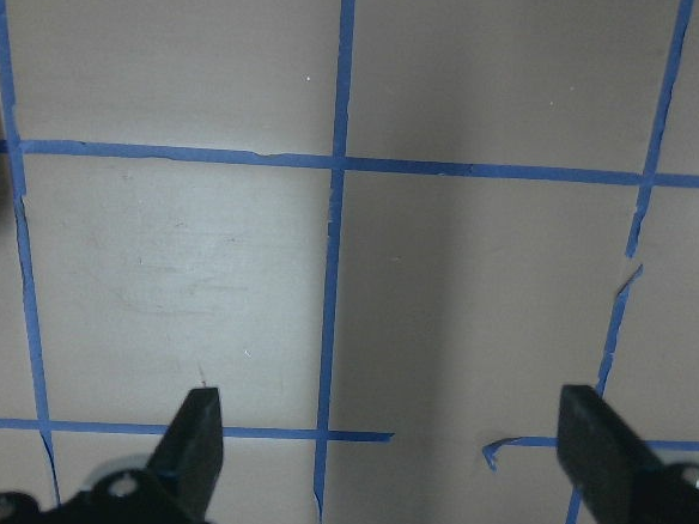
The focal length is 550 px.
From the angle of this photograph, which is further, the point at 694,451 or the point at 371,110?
the point at 694,451

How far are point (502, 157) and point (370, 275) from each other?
136 millimetres

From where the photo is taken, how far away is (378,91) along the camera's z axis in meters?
0.410

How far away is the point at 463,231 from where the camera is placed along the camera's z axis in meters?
0.436

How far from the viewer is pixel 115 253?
43.2 cm

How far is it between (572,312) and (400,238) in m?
0.155

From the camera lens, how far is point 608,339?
0.461 m

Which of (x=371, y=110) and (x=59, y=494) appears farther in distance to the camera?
(x=59, y=494)

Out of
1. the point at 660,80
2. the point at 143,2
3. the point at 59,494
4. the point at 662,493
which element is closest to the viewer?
the point at 662,493

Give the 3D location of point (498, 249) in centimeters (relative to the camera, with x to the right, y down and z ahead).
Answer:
(11.8, -1.0, 44.0)

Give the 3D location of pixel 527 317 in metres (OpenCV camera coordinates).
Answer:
(0.145, 0.045, 0.454)

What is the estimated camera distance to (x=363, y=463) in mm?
482

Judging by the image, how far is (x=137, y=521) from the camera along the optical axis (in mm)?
88

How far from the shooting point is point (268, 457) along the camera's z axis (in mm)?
479

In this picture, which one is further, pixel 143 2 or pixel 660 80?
pixel 660 80

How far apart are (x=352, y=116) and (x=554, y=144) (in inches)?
6.12

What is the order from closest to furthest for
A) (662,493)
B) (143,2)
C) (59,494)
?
(662,493)
(143,2)
(59,494)

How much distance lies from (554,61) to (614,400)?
0.283m

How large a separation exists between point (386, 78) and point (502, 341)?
0.752 ft

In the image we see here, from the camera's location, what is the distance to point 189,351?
1.489 feet

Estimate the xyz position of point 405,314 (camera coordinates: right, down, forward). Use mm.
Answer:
(45, 42, 451)

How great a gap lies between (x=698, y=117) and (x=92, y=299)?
492mm

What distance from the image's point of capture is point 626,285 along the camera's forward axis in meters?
0.451
